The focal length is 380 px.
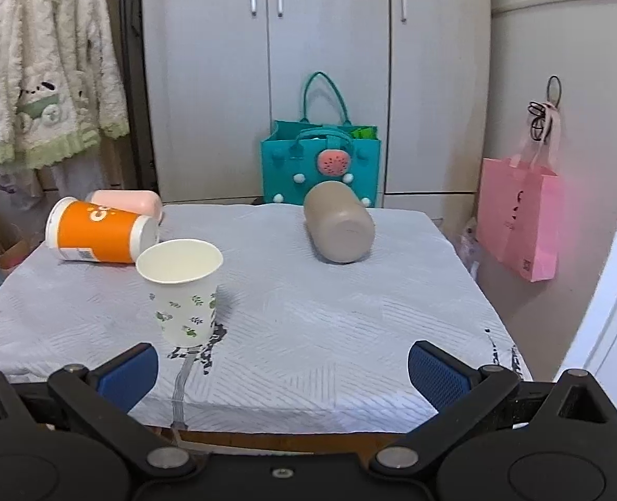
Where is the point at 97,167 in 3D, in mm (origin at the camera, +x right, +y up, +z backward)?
(-641, 259, -1051)

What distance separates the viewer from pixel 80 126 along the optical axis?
0.76 meters

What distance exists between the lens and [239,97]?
1.02 metres

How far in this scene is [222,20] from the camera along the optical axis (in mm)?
915

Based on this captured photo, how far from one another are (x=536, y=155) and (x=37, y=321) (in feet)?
3.44

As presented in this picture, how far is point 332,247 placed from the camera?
457 mm

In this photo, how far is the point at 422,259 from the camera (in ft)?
1.60

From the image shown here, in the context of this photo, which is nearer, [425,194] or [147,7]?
[147,7]

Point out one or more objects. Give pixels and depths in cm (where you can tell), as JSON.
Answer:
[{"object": "pink bag", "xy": [519, 216], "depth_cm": 87.9}, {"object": "grey-clothed table", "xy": [339, 315], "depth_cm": 38.2}, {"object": "brown cup", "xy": [339, 229], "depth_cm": 44.7}, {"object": "pink cup", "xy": [128, 203]}, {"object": "teal bag", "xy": [321, 164], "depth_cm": 90.8}, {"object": "orange cup", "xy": [99, 232], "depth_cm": 41.9}]

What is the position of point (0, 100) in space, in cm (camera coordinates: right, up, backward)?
(-59.9, 30.4, -54.5)

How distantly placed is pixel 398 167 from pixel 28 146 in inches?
40.51

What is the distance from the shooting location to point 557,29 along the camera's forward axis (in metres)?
0.71

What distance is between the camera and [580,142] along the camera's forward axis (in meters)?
0.70

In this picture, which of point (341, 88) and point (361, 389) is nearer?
point (361, 389)

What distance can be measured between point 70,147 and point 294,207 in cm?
55.3

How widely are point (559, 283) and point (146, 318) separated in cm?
88.8

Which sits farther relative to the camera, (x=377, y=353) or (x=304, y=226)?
(x=304, y=226)

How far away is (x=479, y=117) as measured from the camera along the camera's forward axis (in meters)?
1.13
